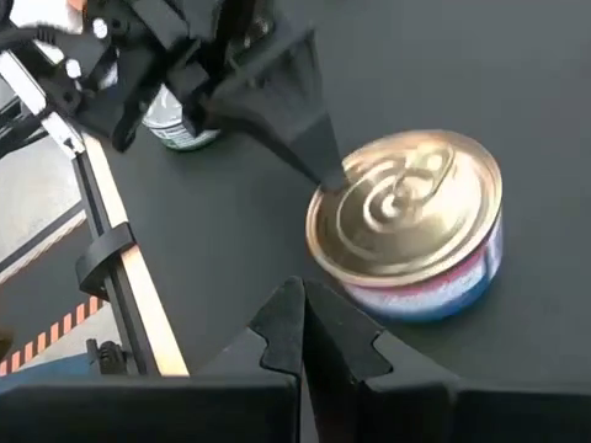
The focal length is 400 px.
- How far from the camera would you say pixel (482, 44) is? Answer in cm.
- 28.2 centimeters from the camera.
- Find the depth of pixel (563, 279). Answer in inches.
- It's roughly 7.7 inches from the lens.
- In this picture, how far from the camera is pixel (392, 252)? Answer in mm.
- Depth: 170 millimeters.
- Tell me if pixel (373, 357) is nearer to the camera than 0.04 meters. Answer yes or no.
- No
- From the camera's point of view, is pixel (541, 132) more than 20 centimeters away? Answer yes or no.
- Yes
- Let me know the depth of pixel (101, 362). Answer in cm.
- Somewhere near 21.9 centimeters.
